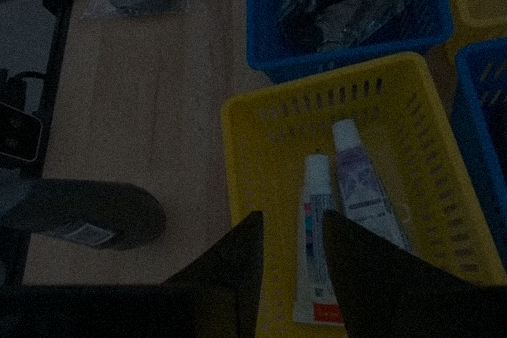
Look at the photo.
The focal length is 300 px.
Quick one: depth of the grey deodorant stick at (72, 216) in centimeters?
14.8 cm, roughly.
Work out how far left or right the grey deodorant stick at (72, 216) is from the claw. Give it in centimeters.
About 10.4 cm left.
